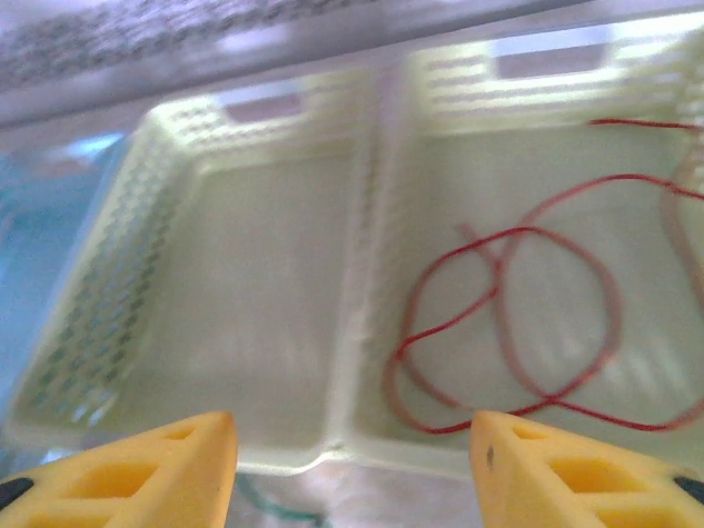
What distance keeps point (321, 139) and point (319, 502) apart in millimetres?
292

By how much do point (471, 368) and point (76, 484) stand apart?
0.816ft

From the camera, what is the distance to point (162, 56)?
538 mm

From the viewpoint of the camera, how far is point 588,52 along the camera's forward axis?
1.006ft

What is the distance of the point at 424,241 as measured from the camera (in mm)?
336

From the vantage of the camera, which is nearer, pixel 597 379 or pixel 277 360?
pixel 597 379

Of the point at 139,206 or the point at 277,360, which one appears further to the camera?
the point at 139,206

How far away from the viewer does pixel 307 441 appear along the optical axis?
0.931 ft

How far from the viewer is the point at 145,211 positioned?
1.227ft

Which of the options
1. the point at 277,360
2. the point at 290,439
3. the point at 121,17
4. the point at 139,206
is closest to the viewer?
the point at 290,439

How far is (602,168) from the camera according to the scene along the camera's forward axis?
328 millimetres

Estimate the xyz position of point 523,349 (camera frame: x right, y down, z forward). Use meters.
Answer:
(0.109, 0.054, 0.277)

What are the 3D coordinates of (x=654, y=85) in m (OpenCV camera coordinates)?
(0.219, -0.130, 0.315)

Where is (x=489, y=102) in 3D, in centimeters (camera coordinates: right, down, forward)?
(11.1, -13.0, 35.2)

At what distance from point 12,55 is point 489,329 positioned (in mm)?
654

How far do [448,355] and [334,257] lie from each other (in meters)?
0.120

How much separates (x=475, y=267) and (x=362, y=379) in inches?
5.36

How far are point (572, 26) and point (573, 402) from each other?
249mm

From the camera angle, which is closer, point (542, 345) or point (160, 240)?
point (542, 345)

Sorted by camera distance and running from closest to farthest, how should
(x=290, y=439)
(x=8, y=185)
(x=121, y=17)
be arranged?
1. (x=290, y=439)
2. (x=8, y=185)
3. (x=121, y=17)

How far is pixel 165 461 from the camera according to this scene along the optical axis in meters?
0.068

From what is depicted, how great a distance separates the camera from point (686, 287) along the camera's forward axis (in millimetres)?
269

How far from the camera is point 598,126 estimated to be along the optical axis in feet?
1.140
